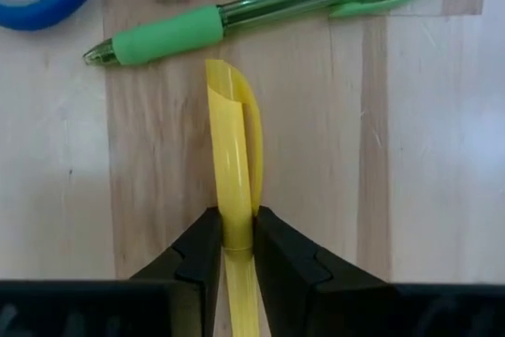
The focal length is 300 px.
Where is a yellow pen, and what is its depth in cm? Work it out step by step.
Pixel: (234, 123)
Endpoints: (217, 199), (260, 195)
Apparent span = √((260 − 217)² + (199 − 195)²) = 43 px
Physical span ≈ 1.3 cm
Depth = focal length × physical span ÷ apparent span = 300 × 1.3 ÷ 43 = 9.1 cm
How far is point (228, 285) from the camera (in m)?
0.096
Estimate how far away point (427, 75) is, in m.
0.082
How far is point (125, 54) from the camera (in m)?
0.079
